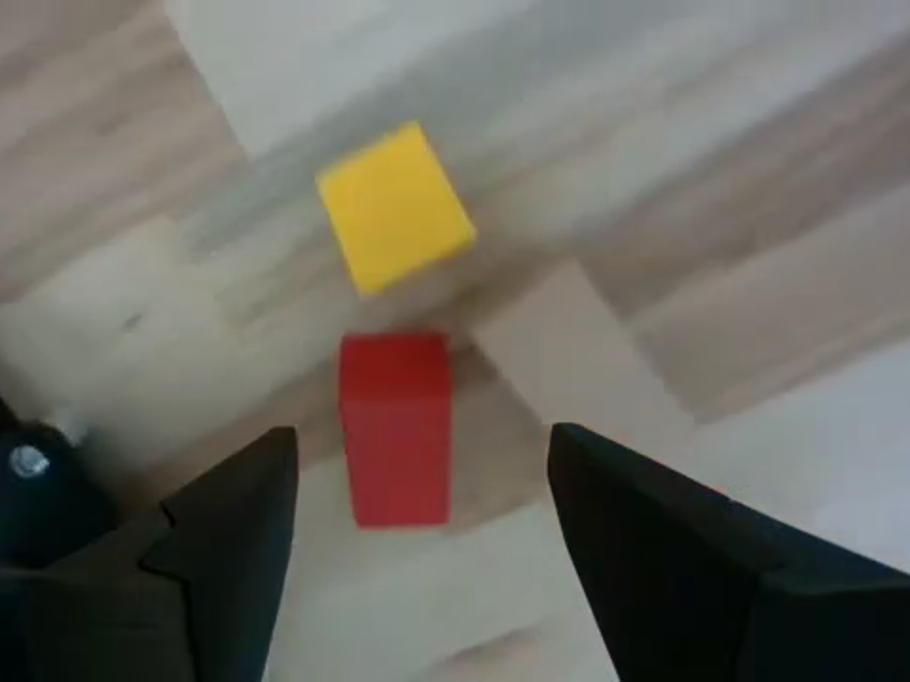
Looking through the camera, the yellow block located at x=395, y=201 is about 15.1 centimetres away.
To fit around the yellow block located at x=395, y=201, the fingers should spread 3.0 centimetres.
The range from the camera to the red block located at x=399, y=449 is 16.5 centimetres.
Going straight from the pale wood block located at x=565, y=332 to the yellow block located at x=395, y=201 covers 6.6 centimetres.
